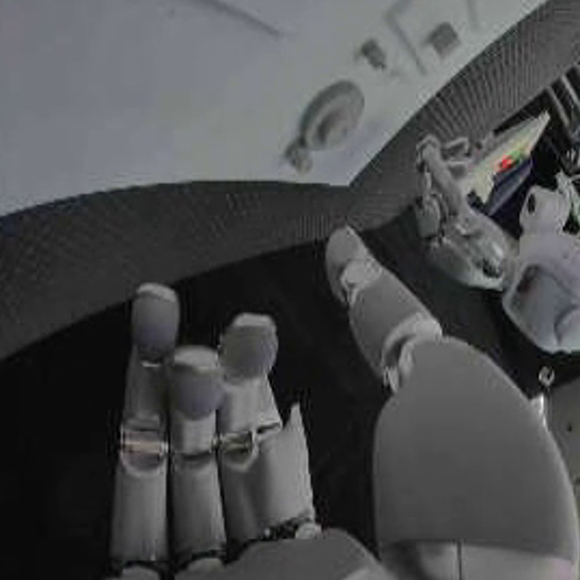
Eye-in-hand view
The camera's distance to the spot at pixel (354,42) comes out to 0.19 m.
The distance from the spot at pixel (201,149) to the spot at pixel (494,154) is 1.43 m.
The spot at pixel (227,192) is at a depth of 0.26 m.
